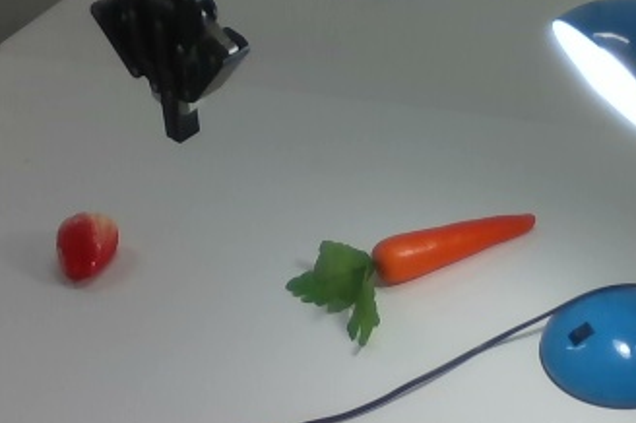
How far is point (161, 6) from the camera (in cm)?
76.4
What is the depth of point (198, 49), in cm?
79.8
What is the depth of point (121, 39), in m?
0.809
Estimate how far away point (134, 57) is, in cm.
81.2
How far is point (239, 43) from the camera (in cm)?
76.1
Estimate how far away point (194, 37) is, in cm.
76.3
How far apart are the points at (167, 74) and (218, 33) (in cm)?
5.9
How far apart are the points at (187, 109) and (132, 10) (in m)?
0.080
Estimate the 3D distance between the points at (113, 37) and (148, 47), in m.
0.039
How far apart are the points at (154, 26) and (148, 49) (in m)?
0.028
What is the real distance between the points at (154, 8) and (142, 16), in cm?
1.2
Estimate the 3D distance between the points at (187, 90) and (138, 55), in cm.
4.2
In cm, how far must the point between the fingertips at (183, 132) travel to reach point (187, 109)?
3.3
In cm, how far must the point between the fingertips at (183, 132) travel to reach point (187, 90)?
5.8
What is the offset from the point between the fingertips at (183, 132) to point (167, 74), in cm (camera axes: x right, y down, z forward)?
-0.3, -3.8, -4.4
